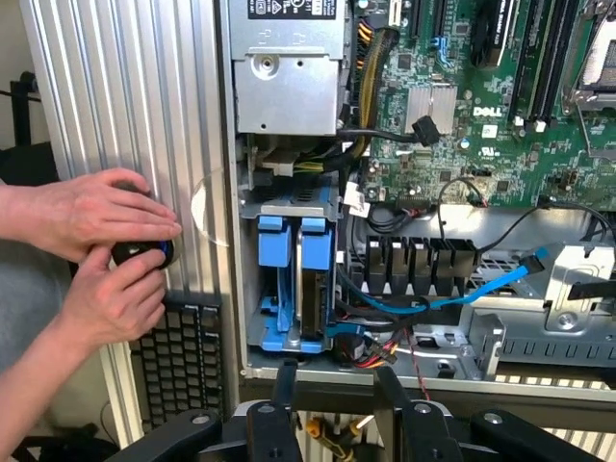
- Is the black keyboard at (x=182, y=360) nearer to the camera than the ribbed side panel at (x=126, y=97), or the other way round?
- the ribbed side panel
- What's the straight distance from the black keyboard at (x=182, y=360) over to the silver power-supply box at (x=288, y=68)? (in centimetres)
- 39.7 cm
- Does the disk at (x=314, y=289) lie beyond 40 cm of the camera? True or false?
- false
- how far away is point (x=384, y=212) from the camera in this shot
(in centimetres)
- 41.3 cm
- Compute the depth of the silver power-supply box at (x=288, y=68) in camera coordinates. (in centimetres)
- 22.6 cm
